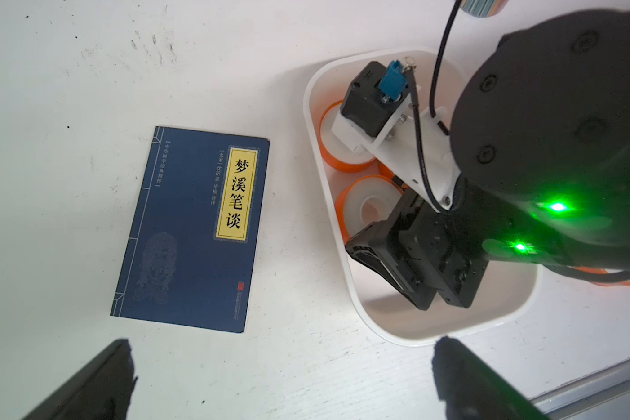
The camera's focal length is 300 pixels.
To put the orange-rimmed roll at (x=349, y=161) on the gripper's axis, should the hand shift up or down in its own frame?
down
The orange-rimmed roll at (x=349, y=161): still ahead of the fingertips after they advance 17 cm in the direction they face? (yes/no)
yes
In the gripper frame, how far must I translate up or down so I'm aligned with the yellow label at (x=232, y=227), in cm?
8.5 cm down
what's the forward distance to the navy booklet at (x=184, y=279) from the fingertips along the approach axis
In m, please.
0.157 m
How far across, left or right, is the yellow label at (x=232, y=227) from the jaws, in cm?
6.0 cm left
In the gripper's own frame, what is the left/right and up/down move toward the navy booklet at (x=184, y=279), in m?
0.103 m left, 0.120 m down
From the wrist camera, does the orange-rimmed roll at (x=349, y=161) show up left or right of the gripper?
right
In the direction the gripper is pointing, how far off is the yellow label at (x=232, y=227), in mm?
190 mm
